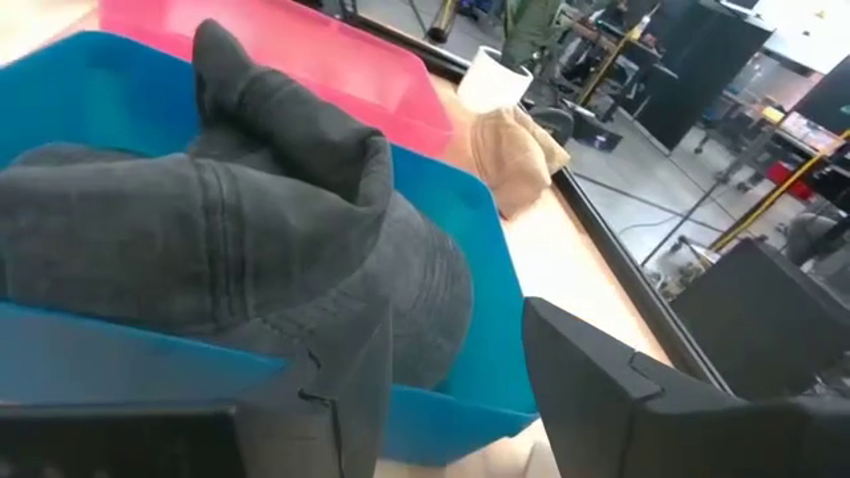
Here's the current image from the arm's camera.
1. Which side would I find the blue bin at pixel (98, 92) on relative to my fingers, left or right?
left
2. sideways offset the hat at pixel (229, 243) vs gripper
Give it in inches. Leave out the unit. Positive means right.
-2.8
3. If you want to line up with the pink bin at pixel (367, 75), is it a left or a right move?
left
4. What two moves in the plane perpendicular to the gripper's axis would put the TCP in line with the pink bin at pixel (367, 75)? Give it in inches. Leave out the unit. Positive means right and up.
[-2.9, 2.5]
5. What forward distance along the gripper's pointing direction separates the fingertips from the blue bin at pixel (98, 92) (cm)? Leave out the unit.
14.6
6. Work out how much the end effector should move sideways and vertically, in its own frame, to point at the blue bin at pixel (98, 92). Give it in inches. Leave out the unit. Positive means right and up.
[-7.2, 2.0]
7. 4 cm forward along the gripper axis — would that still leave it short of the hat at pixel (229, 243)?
Nope
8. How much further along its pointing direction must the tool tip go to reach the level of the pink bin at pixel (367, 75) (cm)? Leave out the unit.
42.1
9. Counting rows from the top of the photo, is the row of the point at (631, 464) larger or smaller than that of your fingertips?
Larger
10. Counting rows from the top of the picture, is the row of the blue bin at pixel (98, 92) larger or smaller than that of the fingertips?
Smaller
